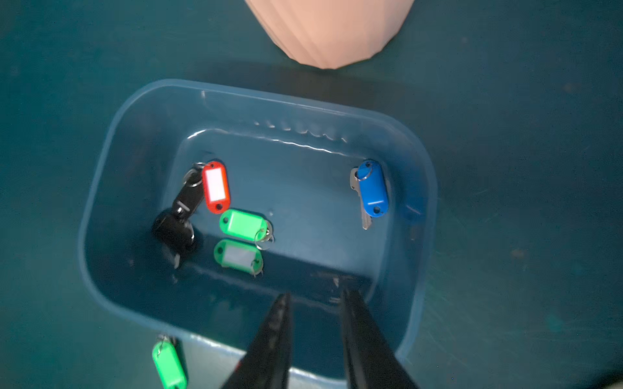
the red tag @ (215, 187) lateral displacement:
Left 0.097 metres
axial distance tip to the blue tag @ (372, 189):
0.115 metres
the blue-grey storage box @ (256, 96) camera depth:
0.166 metres
